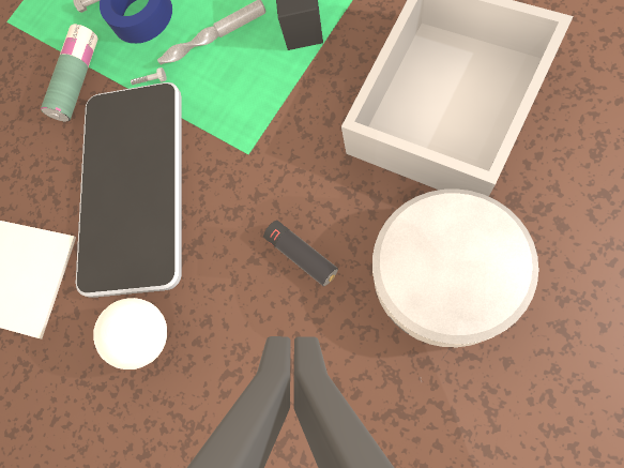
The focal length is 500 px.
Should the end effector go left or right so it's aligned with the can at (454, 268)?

right

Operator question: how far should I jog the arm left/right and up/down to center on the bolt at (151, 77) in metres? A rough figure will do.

0.10 left / 0.05 up

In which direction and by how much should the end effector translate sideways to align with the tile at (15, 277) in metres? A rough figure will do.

0.19 left

